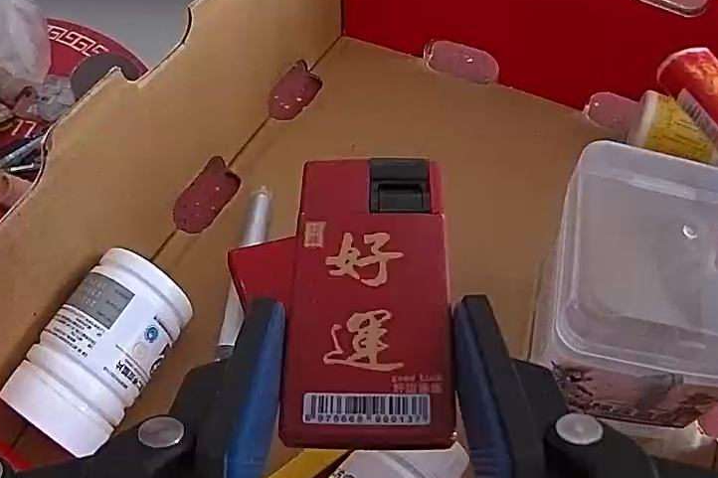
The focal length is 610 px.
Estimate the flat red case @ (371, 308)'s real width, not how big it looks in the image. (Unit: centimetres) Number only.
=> 3
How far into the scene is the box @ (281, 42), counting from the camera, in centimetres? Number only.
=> 29
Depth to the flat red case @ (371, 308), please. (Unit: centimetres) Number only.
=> 12
